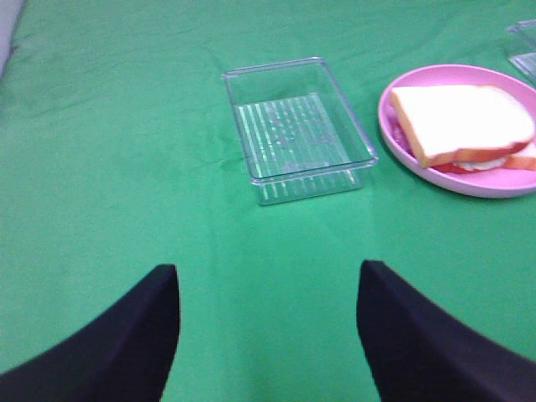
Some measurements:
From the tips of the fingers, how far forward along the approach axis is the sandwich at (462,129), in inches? The forward offset of the sandwich at (462,129) from the gripper's fingertips along the approach axis is 13.2 in.
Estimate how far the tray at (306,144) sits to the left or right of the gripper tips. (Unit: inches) I need to move sideways to line up with the tray at (306,144), and the move is 2.1 in right.
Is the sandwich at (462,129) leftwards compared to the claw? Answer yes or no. no
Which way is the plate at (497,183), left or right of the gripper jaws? With the gripper as reference, the plate at (497,183) sits to the right.
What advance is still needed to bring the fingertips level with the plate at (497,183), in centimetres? The forward offset of the plate at (497,183) from the gripper's fingertips along the approach axis is 31.2 cm.
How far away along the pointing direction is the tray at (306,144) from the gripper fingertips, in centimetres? The gripper's remaining advance to be level with the tray at (306,144) is 38.2 cm.
